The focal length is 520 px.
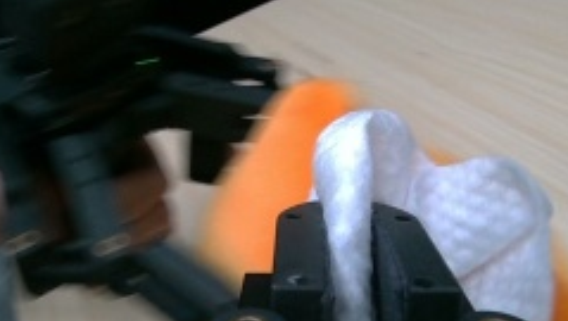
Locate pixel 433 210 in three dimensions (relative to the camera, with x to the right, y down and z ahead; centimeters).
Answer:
(3.6, 1.2, 12.3)

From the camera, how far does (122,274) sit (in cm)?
13.8

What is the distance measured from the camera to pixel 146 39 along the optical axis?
199mm

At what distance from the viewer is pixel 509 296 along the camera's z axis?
0.355 feet

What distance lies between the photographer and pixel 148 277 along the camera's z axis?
136 mm

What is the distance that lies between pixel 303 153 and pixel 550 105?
25.4 centimetres

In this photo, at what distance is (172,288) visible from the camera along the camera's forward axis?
13.3 centimetres

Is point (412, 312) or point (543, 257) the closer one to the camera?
point (412, 312)

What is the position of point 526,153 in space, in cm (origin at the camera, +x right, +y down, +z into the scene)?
(14.4, -0.4, 30.5)

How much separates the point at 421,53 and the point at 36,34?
1.073 ft

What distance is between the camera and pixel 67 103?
6.67 inches

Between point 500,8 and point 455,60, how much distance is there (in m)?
0.092

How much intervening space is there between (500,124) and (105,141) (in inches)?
9.91

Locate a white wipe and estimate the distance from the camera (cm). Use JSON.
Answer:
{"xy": [455, 217], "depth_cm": 11.9}

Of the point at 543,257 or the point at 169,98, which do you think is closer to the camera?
the point at 543,257

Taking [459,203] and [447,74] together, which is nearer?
[459,203]

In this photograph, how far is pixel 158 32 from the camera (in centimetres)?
20.3

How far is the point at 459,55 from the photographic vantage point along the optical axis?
408mm
